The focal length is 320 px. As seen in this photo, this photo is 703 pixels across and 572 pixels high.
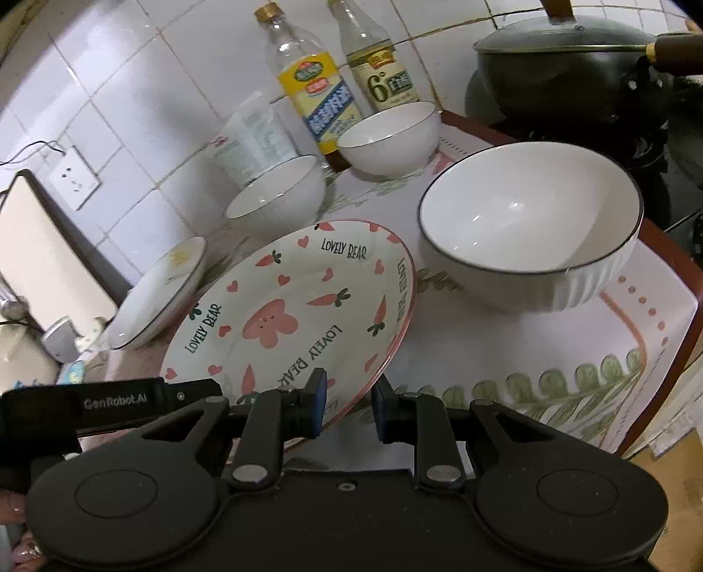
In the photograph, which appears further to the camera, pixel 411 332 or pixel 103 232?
pixel 103 232

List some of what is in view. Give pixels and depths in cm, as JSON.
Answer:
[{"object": "dark lidded pot", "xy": [571, 66], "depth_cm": 18.0}]

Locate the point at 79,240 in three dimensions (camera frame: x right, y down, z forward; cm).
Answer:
(-50.7, -12.3, 45.9)

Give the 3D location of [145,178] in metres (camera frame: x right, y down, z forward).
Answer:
(-0.330, -0.208, 0.436)

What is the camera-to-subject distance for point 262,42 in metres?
0.337

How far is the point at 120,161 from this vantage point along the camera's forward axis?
0.403 metres

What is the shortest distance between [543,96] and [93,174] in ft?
2.115

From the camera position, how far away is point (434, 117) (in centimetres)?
28.0

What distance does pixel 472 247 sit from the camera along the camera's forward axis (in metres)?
0.192

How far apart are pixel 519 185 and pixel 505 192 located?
0.034 feet

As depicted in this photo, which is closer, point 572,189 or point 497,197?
point 572,189

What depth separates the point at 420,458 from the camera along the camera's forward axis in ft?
0.206

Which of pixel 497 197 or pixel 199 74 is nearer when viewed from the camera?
pixel 497 197

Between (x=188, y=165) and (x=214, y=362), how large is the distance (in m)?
0.372

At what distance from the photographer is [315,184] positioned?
12.22 inches

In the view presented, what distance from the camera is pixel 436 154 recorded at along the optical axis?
34.3 centimetres

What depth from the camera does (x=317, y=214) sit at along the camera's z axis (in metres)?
0.367

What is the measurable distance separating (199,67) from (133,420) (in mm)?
466
